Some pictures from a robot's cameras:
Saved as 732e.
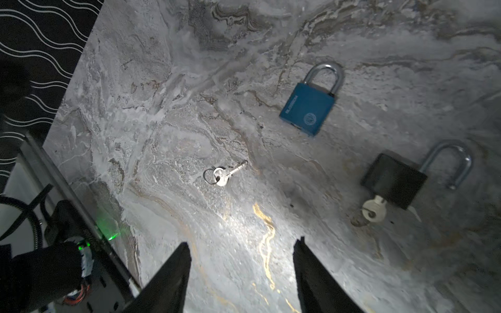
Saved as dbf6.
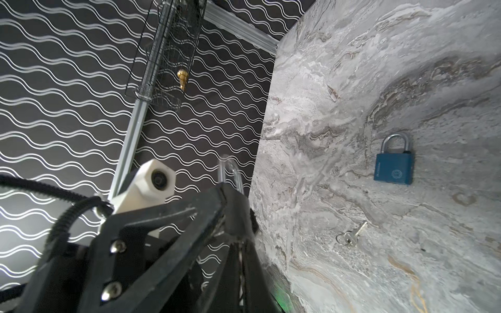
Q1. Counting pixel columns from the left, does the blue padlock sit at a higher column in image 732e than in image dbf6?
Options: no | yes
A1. no

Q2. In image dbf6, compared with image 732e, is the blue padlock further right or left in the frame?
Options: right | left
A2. right

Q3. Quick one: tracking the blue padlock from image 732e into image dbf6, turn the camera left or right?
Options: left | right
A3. right

